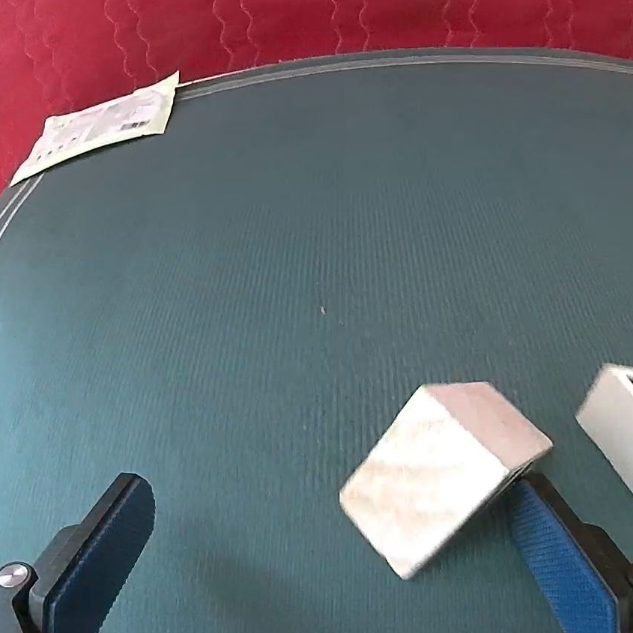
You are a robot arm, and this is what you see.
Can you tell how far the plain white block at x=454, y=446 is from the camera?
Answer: Roughly 10.1cm.
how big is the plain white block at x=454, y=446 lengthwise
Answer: Roughly 5.1cm.
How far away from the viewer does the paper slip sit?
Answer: Roughly 30.4cm.
